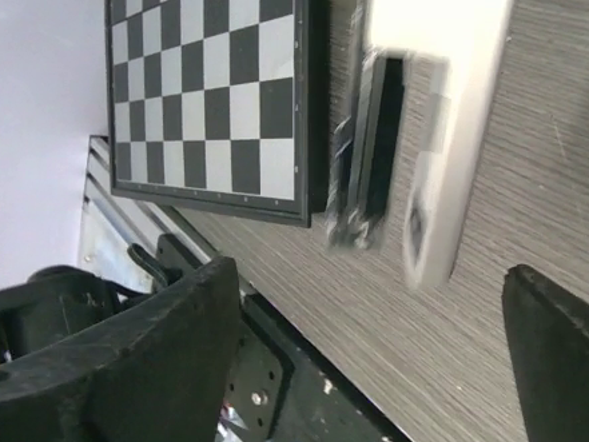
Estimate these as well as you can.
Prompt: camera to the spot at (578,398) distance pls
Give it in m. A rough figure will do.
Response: Close to 0.09 meters.

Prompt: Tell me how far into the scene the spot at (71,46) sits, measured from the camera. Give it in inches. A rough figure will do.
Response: About 24 inches.

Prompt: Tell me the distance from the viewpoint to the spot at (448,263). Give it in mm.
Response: Depth: 136 millimeters.

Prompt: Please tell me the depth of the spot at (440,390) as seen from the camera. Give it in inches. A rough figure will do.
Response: It's about 11 inches away.

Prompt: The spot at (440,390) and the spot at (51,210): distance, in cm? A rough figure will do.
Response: I'd say 54 centimeters.

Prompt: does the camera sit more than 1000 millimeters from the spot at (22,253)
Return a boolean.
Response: false

